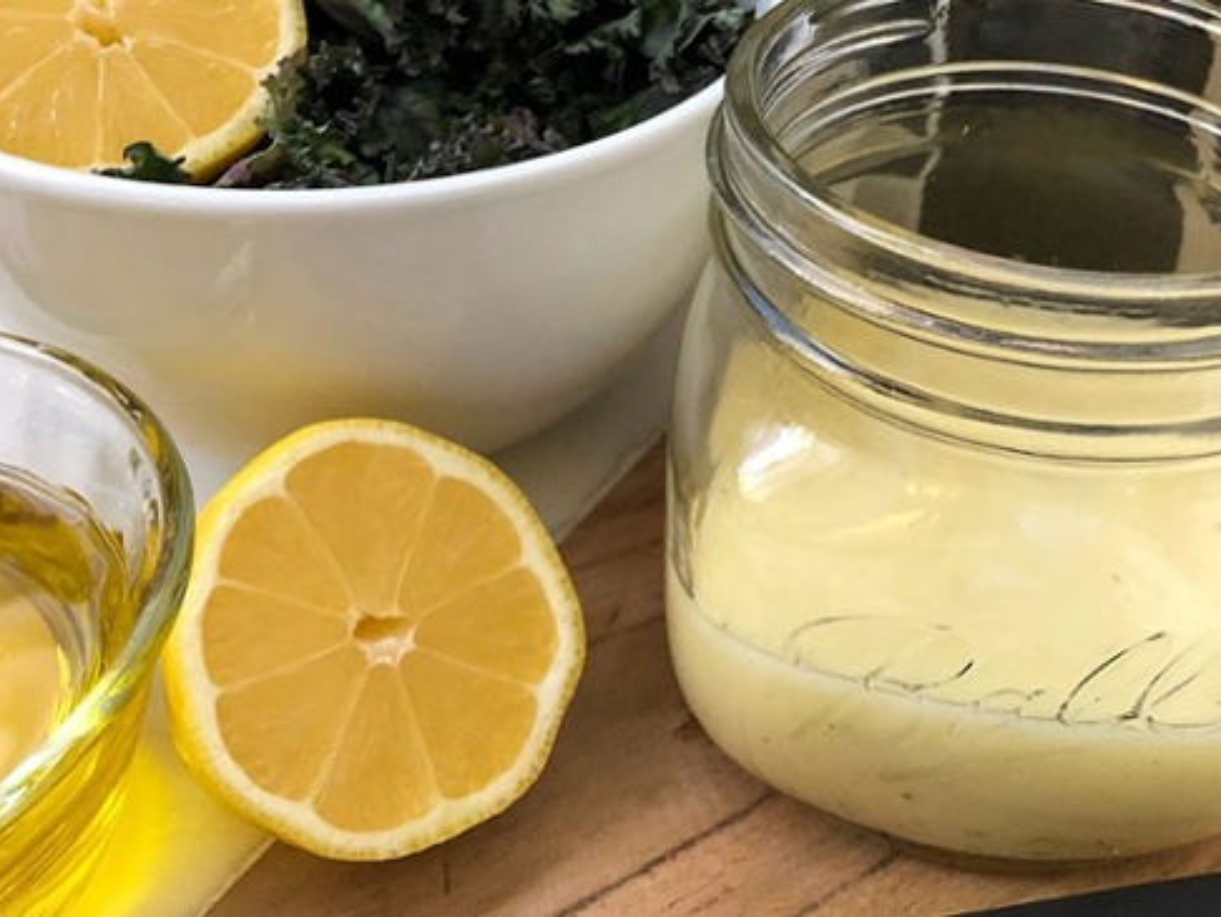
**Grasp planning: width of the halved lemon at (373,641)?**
Around 5.8 centimeters, I'd say.

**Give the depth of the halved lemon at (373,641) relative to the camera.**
Somewhere near 33.9 centimeters.

